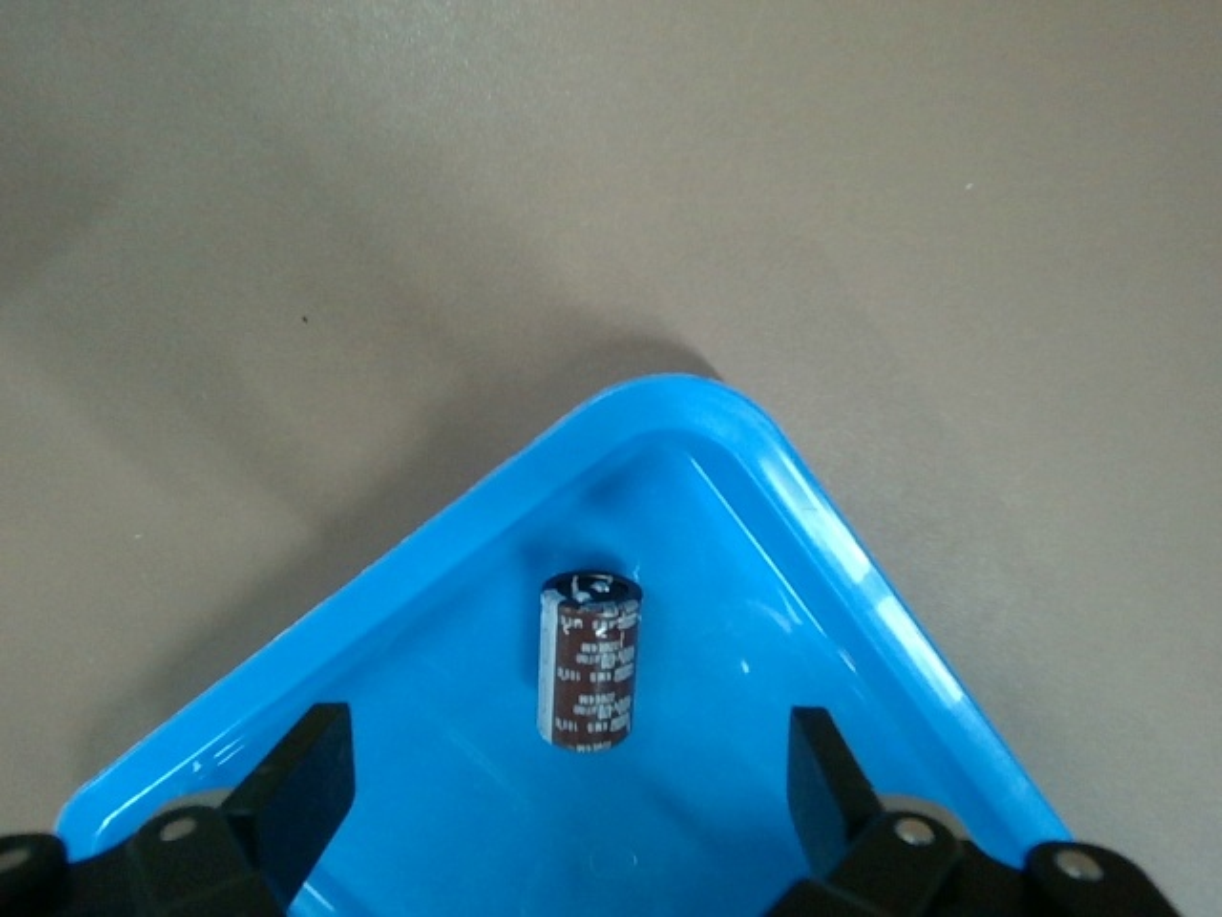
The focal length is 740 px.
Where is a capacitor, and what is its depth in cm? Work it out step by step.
Location: (589, 661)
Edge pixels: (585, 752), (592, 572)
Apparent span = sqrt((592 - 585)^2 + (752 - 572)^2) = 180 px
Real span: about 5.2 cm
Depth = focal length * real span / apparent span = 740 * 5.2 / 180 = 21.4 cm
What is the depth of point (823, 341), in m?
0.218
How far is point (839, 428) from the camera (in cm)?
22.4
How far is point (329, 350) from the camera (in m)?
0.219
